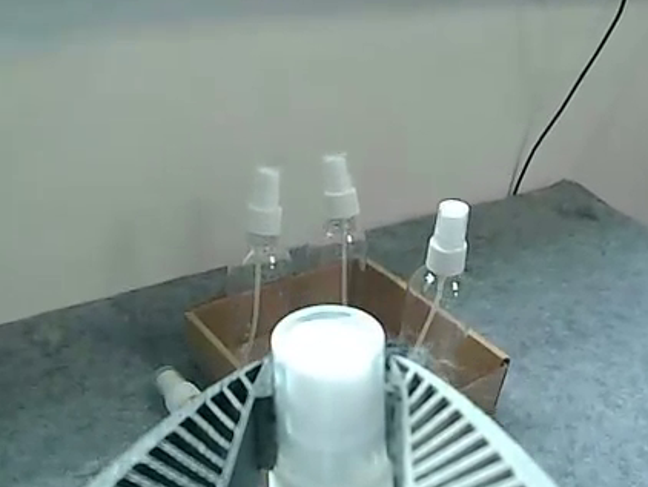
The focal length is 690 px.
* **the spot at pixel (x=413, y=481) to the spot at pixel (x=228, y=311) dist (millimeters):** 395
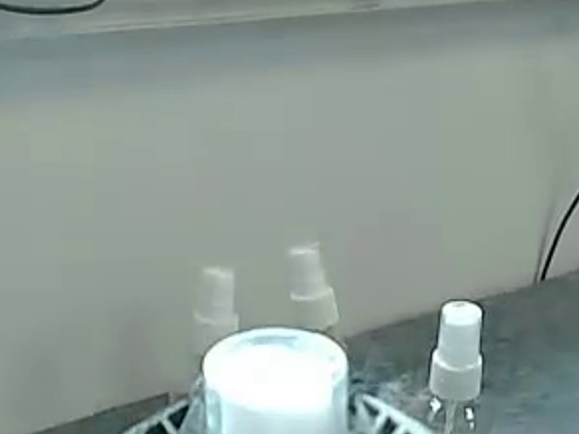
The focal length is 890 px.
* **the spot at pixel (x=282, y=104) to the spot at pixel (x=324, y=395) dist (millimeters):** 450
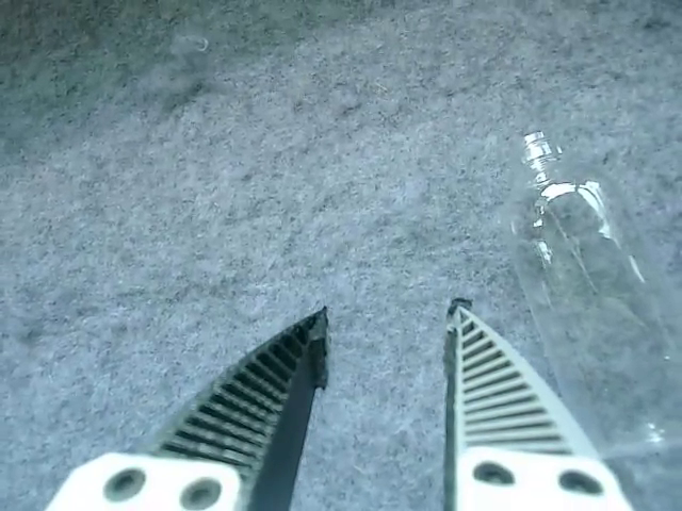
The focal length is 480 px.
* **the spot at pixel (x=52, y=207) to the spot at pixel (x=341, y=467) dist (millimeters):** 191
